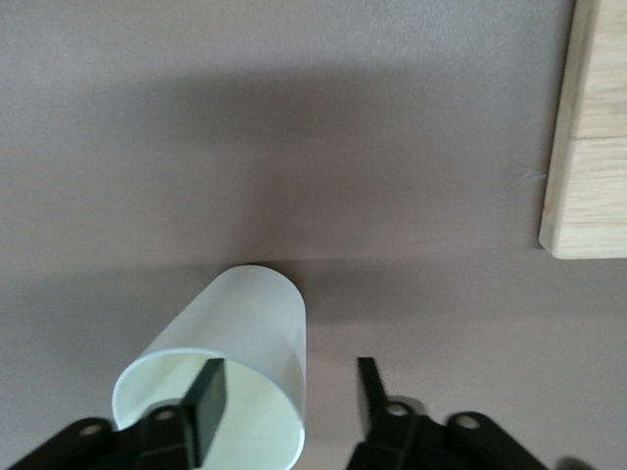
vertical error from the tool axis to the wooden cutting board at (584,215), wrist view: up by 6.8 cm
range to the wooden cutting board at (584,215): 16.8 cm
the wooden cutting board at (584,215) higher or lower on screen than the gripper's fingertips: higher
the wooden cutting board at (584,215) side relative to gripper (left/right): right
